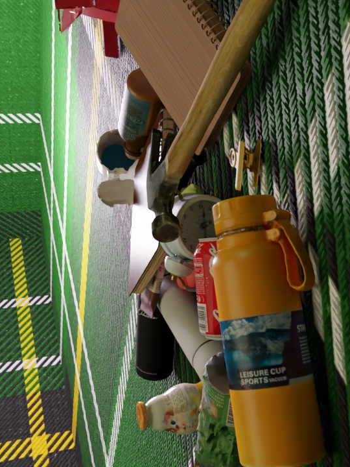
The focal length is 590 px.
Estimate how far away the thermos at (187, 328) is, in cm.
76.4
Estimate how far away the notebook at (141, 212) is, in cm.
82.9
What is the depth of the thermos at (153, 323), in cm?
91.9
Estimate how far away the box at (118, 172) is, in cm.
100.9
